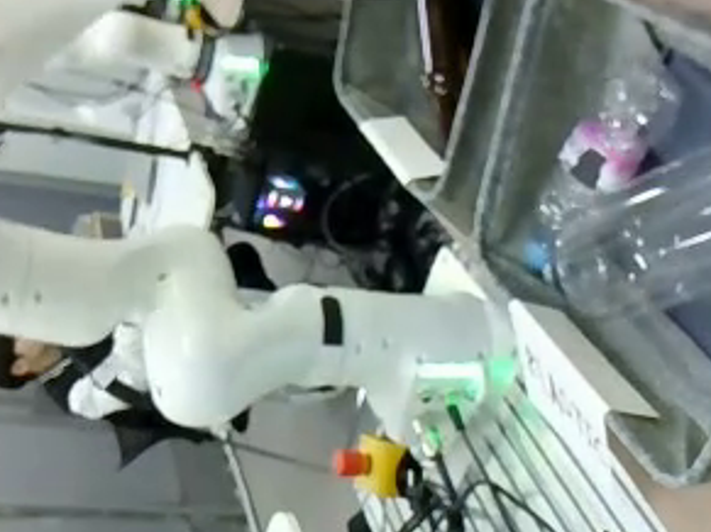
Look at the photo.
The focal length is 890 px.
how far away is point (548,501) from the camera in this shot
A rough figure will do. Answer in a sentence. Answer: The estimated depth of point (548,501) from the camera is 87 cm.
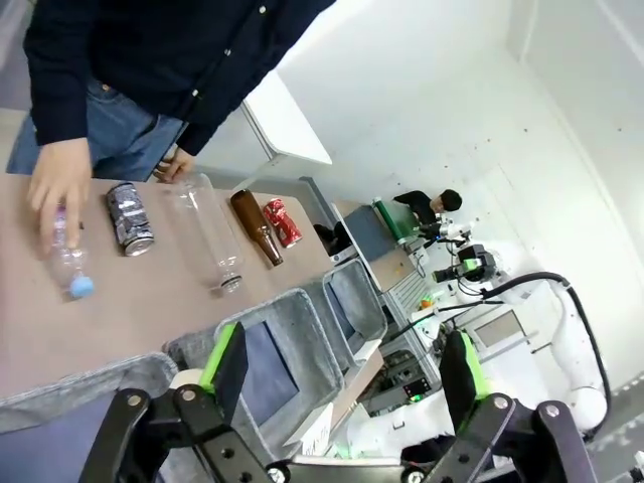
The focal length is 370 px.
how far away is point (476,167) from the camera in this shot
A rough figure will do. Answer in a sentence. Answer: The estimated depth of point (476,167) from the camera is 300 cm.
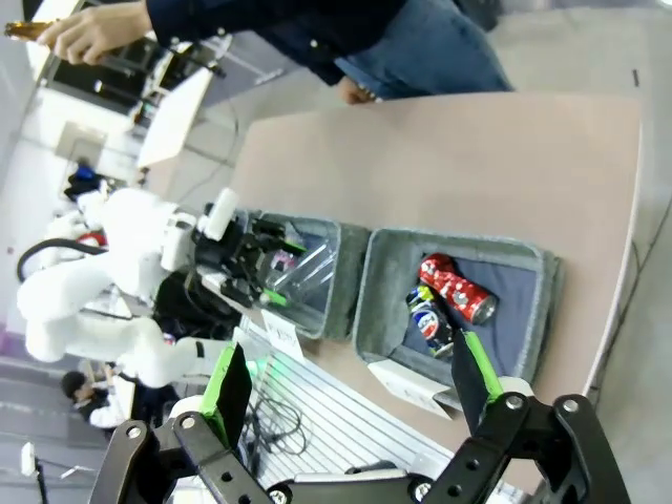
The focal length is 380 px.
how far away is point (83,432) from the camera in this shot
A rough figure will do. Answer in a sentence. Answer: The estimated depth of point (83,432) from the camera is 332 cm.
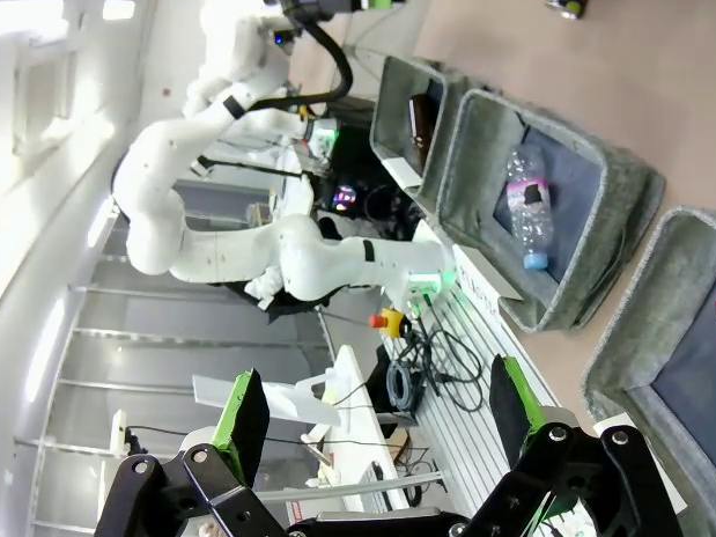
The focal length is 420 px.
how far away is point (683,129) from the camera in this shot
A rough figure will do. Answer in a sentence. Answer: The estimated depth of point (683,129) from the camera is 34 cm.
